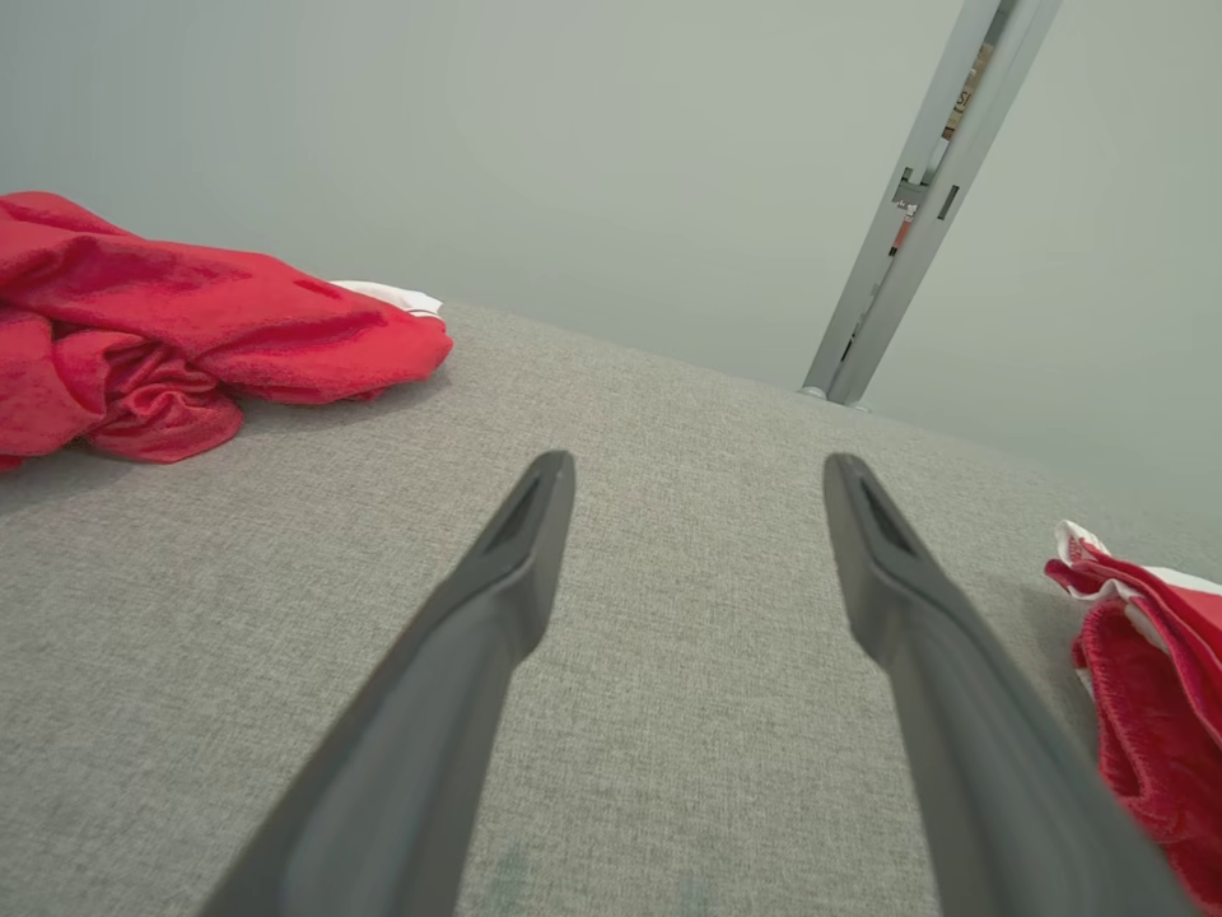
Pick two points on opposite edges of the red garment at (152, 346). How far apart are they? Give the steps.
True span ~ 8.2 cm
Edges: (144, 239), (162, 462)
Apparent span = sqrt((162 - 144)**2 + (462 - 239)**2) = 224 px
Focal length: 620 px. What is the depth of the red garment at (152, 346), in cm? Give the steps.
Depth = focal length * true span / apparent span = 620 * 8.2 / 224 = 22.7 cm
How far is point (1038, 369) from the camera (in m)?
0.722
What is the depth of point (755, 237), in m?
0.654
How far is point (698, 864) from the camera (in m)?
0.169
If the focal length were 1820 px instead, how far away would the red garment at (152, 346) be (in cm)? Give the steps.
Depth = focal length * true span / apparent span = 1820 * 8.2 / 224 = 66.6 cm
